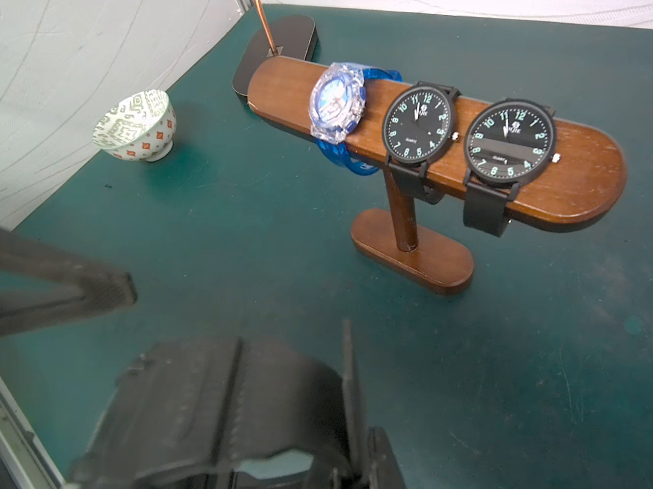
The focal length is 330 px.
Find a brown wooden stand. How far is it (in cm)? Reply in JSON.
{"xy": [571, 195], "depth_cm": 14.9}
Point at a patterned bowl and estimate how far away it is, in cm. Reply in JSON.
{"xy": [123, 130], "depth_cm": 50.7}
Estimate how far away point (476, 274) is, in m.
0.30
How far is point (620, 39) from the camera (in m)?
0.41
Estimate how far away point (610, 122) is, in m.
0.35
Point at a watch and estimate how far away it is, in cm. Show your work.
Pixel: (421, 114)
Opposite edges: (382, 130), (448, 147)
Apparent span = sqrt((448 - 382)^2 + (147 - 130)^2) = 68 px
Real span: about 3.9 cm
Distance from the camera = focal length * real span / apparent span = 330 * 3.9 / 68 = 18.9 cm
